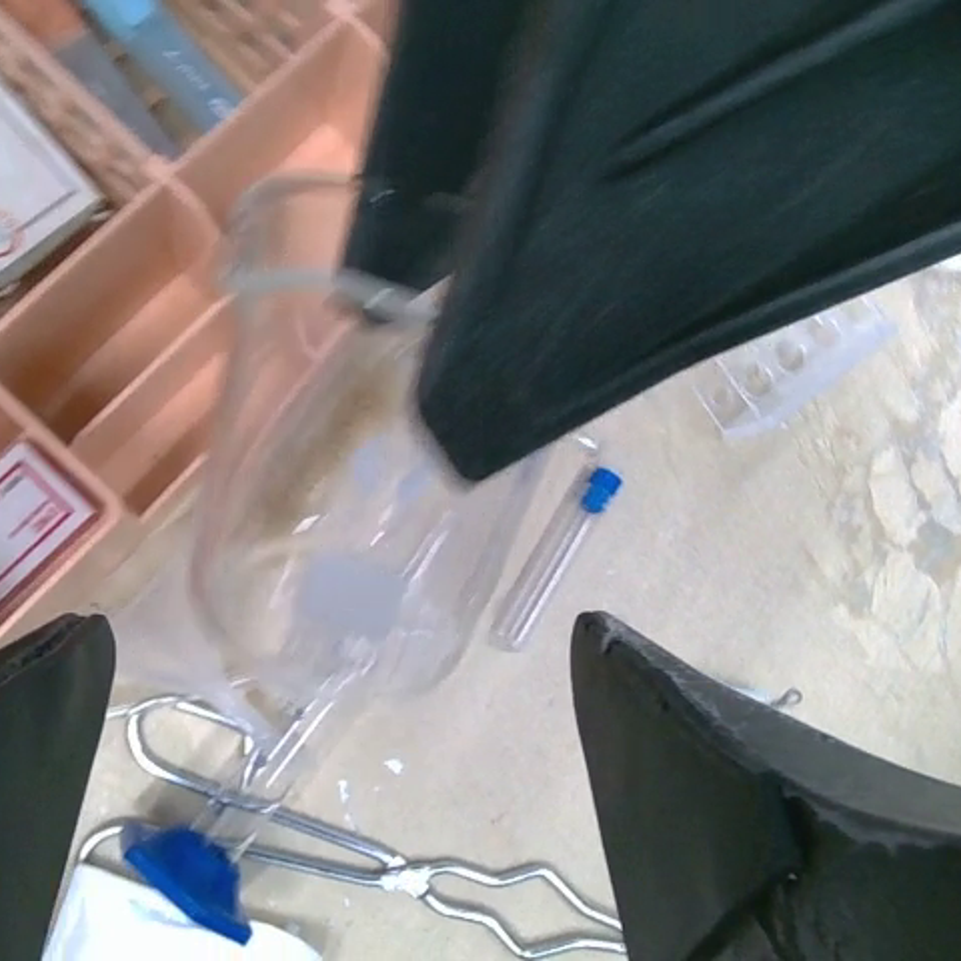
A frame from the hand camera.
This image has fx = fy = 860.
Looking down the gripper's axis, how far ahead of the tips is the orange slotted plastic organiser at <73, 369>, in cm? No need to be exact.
Roughly 16 centimeters ahead of the tips.
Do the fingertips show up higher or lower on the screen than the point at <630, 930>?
In the frame, the fingertips appear higher than the point at <630, 930>.
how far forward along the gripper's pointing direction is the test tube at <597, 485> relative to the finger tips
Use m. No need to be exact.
0.16 meters forward.
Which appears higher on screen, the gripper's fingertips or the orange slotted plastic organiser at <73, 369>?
In the image, the orange slotted plastic organiser at <73, 369> appears higher than the gripper's fingertips.
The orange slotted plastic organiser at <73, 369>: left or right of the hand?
I'm going with left.
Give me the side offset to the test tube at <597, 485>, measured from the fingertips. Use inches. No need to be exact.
Estimate: 4 inches to the right.
